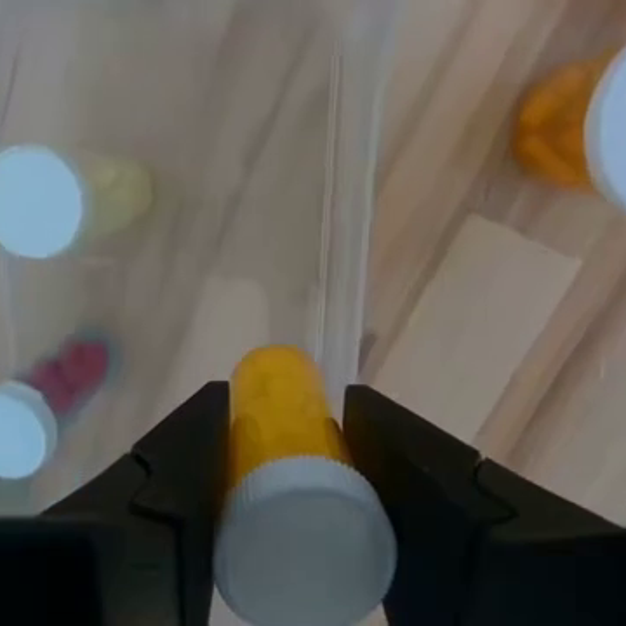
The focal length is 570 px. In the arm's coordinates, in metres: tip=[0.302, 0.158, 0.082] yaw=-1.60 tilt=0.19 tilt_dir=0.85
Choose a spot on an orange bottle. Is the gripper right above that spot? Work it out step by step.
Orange bottle: at (284, 461)
Where the gripper would land: (298, 416)
Error right in the picture ≈ 0.000 m
Error up in the picture ≈ 0.008 m (as if seen from straight overhead; perspective puts the point's pixel below the landing spot)
Picture right, in the arm's axes = (cos(yaw), sin(yaw)) = (cos(-1.60), sin(-1.60)) = (-0.029, -1.000)
Picture up, in the arm's axes = (-sin(yaw), cos(yaw)) = (1.000, -0.029)
Move = error right · picture right + error up · picture up = 0.000 · (-0.029, -1.000) + 0.008 · (1.000, -0.029) = (0.008, 0.000) m
New position = tip + move = (0.302, 0.158) + (0.008, 0.000) = (0.310, 0.158) m
Distance to move = √(0.008² + 0.000²) = 0.008 m
Lined up (within 0.02 m)? 0.008 < 0.02, so yes
